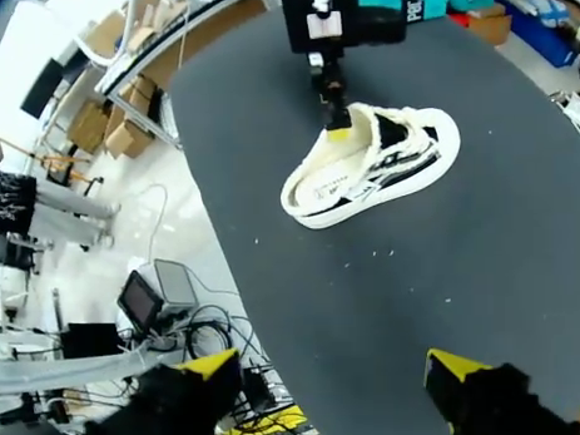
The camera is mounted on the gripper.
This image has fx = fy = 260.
> Where in the image do you see the shoe, and how far from the camera (in centimeters)?
<368, 166>, 26 cm
> What's the depth of the point at <252, 156> in this frame? No need to be exact.
44 cm
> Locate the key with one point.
I can't answer that: there isn't a key in the photo.
> Range to the point at <159, 109>? No need to be exact.
174 cm
